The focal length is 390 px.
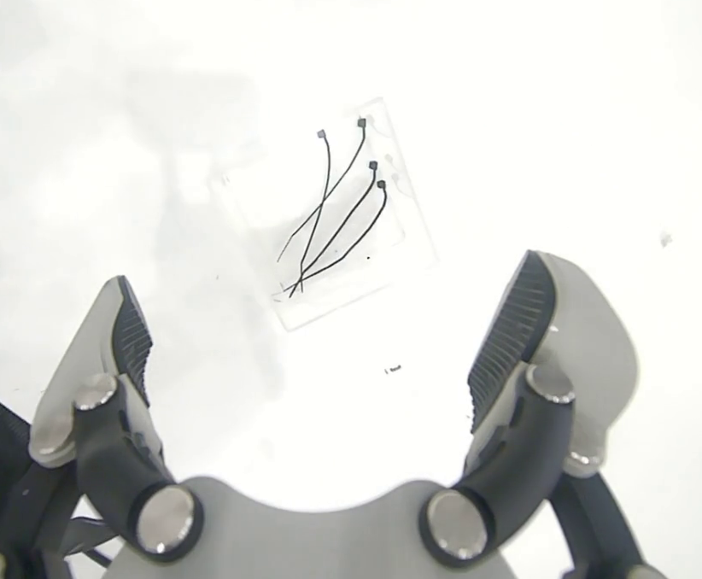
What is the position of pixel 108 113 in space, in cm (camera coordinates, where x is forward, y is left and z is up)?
(17.8, 12.7, 9.3)

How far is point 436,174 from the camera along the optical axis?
0.230 m

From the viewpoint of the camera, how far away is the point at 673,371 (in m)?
0.334

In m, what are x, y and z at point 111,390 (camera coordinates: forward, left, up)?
(0.080, 0.052, -0.022)

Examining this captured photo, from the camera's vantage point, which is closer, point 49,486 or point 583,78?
point 49,486

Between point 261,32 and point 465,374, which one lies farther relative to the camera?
point 465,374

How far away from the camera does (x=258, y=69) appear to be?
18.6 cm

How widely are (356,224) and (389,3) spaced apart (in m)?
0.119

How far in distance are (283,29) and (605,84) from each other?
0.191 m

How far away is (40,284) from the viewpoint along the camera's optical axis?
0.671 feet

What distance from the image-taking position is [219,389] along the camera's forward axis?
25.6 centimetres

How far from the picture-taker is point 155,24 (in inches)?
6.61

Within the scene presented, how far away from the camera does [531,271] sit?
0.335ft

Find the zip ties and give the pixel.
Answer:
[330,192]

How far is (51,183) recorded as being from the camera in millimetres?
185

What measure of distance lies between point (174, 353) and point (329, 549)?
0.213 m

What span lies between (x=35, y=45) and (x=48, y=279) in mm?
123

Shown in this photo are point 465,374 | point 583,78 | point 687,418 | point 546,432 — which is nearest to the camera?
point 546,432
